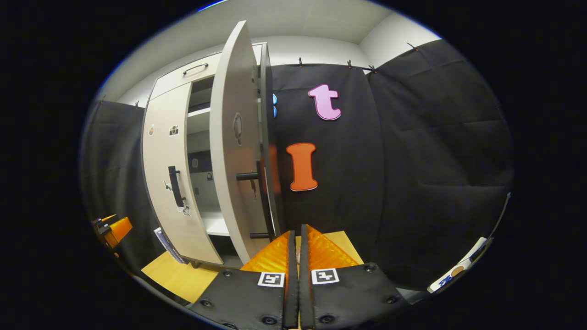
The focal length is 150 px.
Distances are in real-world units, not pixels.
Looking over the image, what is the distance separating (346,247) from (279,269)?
0.298 m

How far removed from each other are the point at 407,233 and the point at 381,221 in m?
0.100

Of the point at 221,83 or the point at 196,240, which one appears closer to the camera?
the point at 221,83

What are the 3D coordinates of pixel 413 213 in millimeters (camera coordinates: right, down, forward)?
(298, 129, 261)

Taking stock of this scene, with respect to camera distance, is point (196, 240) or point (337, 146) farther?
point (337, 146)

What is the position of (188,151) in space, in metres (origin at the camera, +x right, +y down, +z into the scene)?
(-0.224, -0.040, 0.251)

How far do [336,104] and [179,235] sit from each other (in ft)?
1.560

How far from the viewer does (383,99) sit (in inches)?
12.35

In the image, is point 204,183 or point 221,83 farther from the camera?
point 204,183

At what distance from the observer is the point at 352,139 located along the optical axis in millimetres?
352

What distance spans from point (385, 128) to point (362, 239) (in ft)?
1.275

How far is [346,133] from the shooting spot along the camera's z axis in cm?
35.1

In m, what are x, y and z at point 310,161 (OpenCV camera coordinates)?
(0.039, -0.019, 0.356)

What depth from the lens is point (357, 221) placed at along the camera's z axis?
14.71 inches

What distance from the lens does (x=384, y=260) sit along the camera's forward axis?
1.184ft

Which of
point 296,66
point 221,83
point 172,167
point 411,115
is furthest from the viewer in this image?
point 296,66

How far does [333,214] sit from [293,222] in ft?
0.366

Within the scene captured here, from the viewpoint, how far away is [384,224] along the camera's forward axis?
0.353m

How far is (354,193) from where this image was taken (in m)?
0.366

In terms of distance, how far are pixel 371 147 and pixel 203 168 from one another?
0.408 m

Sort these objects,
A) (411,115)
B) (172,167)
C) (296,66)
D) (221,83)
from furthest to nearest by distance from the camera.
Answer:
(296,66) → (411,115) → (172,167) → (221,83)

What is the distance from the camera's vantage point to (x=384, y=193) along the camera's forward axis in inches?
13.98

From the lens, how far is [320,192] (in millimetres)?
368
